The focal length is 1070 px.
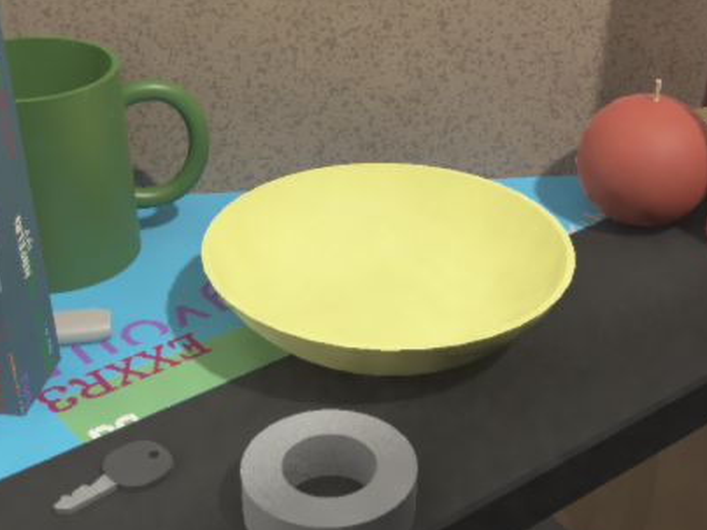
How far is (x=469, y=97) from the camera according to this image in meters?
0.56

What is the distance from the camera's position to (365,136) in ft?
1.84

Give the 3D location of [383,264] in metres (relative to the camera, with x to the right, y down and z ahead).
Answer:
(0.014, 0.000, 0.496)

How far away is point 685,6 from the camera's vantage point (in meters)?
0.55

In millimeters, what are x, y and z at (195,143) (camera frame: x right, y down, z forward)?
(-73, -56, 503)

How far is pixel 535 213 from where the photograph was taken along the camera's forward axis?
47.1 cm

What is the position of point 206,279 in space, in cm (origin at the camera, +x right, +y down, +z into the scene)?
(-6.7, 0.7, 49.1)

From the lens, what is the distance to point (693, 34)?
55.4 cm

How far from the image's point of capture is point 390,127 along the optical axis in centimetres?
55.9

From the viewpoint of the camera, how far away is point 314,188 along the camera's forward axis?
500 mm

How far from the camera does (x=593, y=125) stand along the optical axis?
1.712 ft

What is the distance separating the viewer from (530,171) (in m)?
0.58
